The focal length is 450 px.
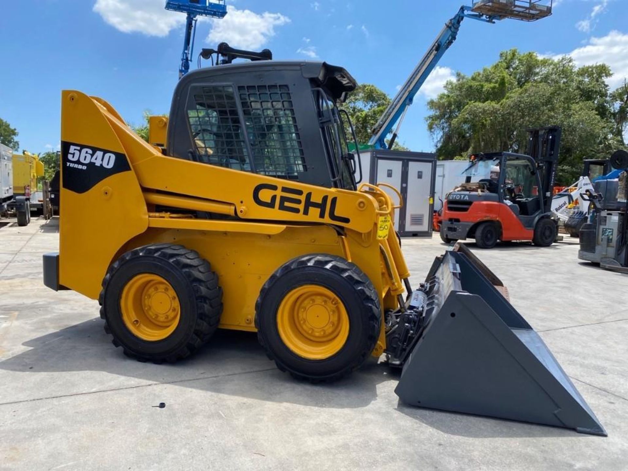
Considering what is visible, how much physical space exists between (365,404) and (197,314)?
1.52 metres

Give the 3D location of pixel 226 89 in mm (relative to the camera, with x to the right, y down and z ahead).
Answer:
(-770, -1283, 3984)

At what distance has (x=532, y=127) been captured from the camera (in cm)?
2705

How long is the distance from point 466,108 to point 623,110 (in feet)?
37.0

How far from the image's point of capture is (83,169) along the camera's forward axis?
4.13 meters

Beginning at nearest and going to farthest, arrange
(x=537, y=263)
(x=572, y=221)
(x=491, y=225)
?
(x=537, y=263), (x=491, y=225), (x=572, y=221)

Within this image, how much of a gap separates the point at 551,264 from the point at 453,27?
11.7 meters

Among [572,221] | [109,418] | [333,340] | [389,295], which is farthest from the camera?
[572,221]

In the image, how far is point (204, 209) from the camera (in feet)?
13.1

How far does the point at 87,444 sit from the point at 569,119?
101ft

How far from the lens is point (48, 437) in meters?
2.74

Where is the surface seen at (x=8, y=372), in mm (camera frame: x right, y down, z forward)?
(-2485, 1115, 3688)

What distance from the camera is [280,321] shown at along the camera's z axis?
3.60m

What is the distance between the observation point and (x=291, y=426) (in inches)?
117

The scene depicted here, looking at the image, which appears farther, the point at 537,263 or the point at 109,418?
the point at 537,263

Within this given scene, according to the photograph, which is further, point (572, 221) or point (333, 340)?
point (572, 221)

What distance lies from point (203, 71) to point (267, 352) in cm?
252

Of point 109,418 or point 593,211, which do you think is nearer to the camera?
point 109,418

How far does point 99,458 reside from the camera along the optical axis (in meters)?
2.54

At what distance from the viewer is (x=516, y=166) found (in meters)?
13.4

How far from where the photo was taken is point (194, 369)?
12.7ft

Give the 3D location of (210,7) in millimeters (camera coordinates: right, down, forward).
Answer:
(-4261, -9390, 18625)

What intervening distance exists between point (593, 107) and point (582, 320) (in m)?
28.9
